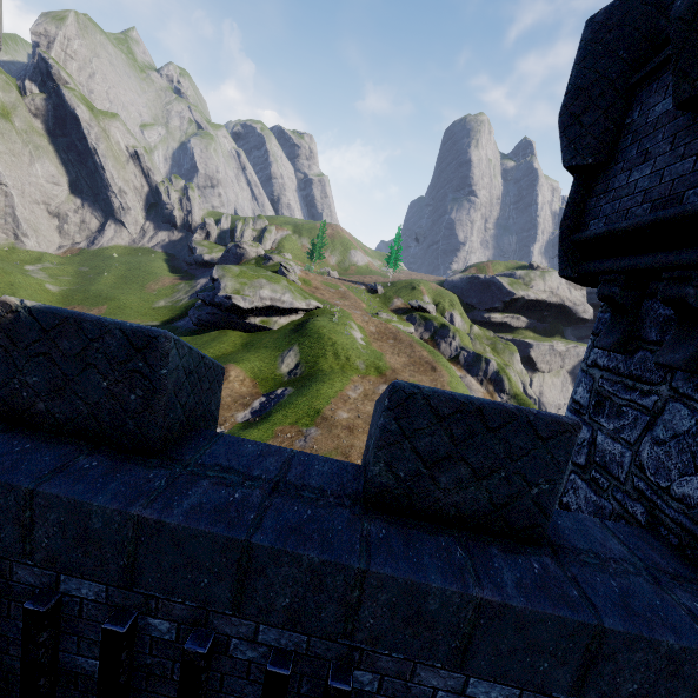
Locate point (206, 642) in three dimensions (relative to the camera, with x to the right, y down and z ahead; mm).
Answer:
(-845, 1740, 2186)

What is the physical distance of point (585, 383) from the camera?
490 centimetres

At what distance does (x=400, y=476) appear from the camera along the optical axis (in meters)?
2.75

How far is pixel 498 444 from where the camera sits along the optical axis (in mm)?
2660

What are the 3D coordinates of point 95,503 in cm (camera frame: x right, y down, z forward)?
(-155, 95, 226)

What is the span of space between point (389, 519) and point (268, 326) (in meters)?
43.0

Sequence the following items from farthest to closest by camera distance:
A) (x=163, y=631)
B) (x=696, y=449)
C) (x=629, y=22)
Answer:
(x=629, y=22) > (x=696, y=449) > (x=163, y=631)

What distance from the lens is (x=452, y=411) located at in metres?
2.65

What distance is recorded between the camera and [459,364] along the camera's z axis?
166 ft

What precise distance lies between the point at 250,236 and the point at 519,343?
55993 millimetres

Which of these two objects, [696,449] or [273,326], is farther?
[273,326]

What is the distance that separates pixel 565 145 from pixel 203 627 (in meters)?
6.29

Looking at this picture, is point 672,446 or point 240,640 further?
point 672,446

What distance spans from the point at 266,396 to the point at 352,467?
31.0 metres

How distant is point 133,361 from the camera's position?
9.07 feet

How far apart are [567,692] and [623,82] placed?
234 inches

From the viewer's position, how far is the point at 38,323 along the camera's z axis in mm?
2769

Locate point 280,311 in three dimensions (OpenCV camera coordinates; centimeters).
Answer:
(-838, -458, 4618)

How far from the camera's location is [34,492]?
2.27m

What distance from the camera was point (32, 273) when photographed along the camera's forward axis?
203 feet

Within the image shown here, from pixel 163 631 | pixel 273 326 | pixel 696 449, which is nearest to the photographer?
pixel 163 631

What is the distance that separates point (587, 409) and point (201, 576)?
4.65 m

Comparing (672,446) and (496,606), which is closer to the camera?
(496,606)
